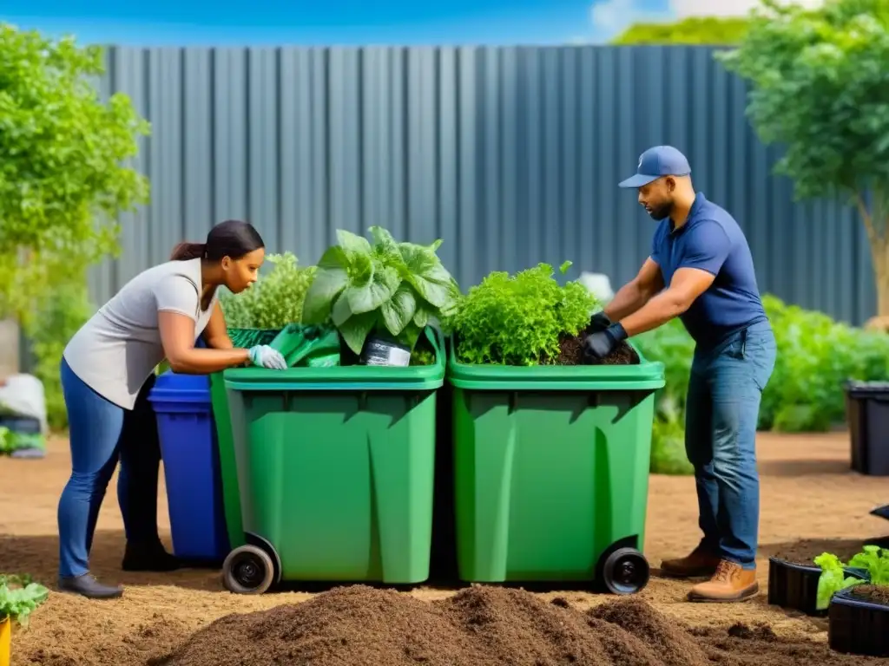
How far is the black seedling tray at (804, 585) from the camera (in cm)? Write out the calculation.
Endpoints: (769, 563), (866, 578)
Physical span ≈ 38.0 cm
Apparent span = √((866 - 769)² + (578 - 563)²) = 98 px
Focal length ≈ 1320 px
Depth = focal length × physical span / apparent span = 1320 × 38.0 / 98 = 511.8 cm
